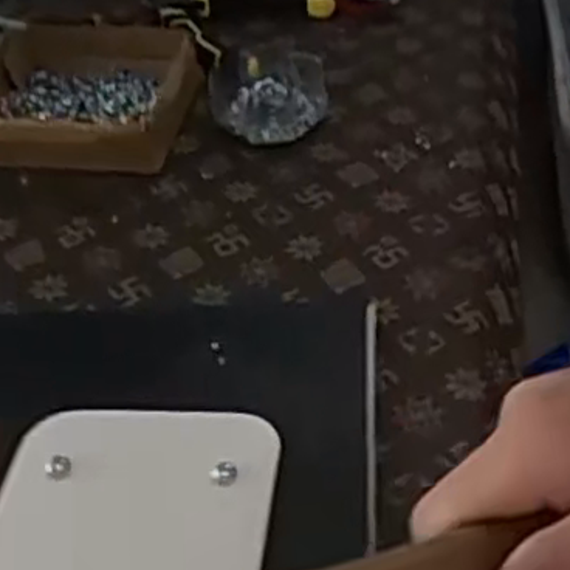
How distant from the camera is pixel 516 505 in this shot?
0.293 meters

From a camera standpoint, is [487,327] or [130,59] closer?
[487,327]

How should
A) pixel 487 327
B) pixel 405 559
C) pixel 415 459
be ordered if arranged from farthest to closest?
1. pixel 487 327
2. pixel 415 459
3. pixel 405 559

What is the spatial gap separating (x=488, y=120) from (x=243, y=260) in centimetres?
22.3

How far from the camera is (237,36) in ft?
2.548

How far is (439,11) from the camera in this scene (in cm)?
82.9

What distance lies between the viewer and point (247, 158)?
67.4 cm

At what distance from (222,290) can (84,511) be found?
0.155 m

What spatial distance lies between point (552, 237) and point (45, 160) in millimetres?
982

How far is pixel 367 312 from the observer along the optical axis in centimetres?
57.0

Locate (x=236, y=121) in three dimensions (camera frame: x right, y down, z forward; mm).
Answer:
(-32, -108, 692)

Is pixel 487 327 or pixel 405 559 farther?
pixel 487 327

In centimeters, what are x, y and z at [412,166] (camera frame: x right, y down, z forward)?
(8.1, -7.5, 66.2)

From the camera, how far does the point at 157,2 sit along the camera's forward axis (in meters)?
0.837

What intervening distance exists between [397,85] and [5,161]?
0.274m

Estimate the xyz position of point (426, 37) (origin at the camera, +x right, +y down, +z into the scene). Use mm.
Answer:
(107, -187, 784)

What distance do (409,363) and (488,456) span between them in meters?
0.243

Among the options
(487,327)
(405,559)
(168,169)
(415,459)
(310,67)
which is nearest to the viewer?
(405,559)

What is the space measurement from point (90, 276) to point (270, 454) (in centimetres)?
17.1

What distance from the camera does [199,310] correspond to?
574 millimetres

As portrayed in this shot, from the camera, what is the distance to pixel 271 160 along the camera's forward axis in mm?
675

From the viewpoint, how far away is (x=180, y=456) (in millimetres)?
482

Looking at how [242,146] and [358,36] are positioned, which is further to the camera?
[358,36]
